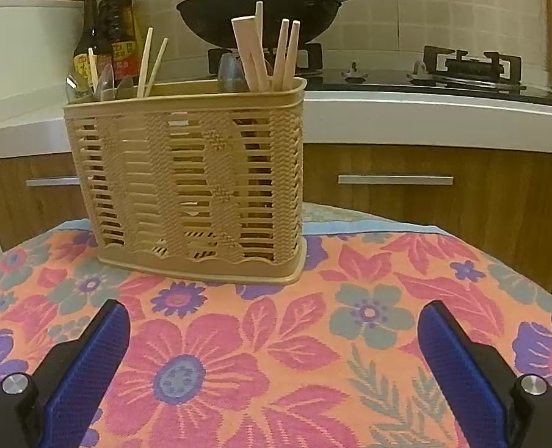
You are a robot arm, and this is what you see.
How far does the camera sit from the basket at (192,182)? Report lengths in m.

0.257 m.

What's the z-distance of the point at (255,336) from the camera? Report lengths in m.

0.237 m.

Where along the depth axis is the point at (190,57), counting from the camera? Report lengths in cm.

94.7 cm.

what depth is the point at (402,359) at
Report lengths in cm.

21.1 cm.

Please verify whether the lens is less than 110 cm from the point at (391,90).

Yes.

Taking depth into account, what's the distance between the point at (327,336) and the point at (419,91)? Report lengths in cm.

37.3 cm.

